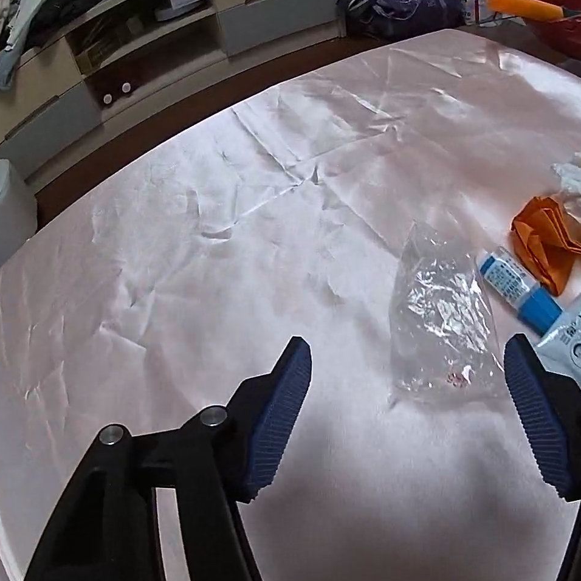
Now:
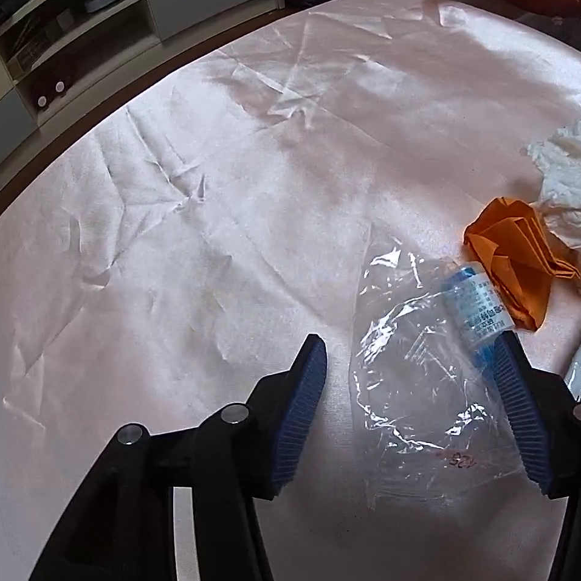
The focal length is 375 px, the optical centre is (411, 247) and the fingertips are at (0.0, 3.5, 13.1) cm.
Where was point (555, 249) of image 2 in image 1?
[572, 232]
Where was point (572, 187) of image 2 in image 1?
out of view
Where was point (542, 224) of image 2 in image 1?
[563, 212]
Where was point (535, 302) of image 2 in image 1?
[558, 273]
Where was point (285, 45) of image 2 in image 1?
[373, 74]
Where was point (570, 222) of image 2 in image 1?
[580, 205]
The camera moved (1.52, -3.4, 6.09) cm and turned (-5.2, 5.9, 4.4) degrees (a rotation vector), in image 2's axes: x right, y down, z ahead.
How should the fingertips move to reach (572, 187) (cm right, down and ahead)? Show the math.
Same point in image 1: out of view, so can't triangulate
Depth by eye ≈ 13.3 cm
Right of the camera ≈ 6.1 cm
Down from the camera ≈ -2.3 cm
From the fingertips = (right, down, depth) − fingertips = (6.1, -2.3, 13.3) − (0.0, 3.5, 13.1) = (6.1, -5.8, 0.2) cm
Between the fingers? no
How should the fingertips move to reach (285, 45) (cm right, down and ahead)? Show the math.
Same point in image 1: (373, 74)
Lens distortion: too large to triangulate
Depth by eye ≈ 25.3 cm
Right of the camera ≈ -9.9 cm
Down from the camera ≈ -15.9 cm
From the fingertips = (right, down, depth) − fingertips = (-9.9, -15.9, 25.3) − (0.0, 3.5, 13.1) = (-9.9, -19.4, 12.2) cm
Between the fingers? no
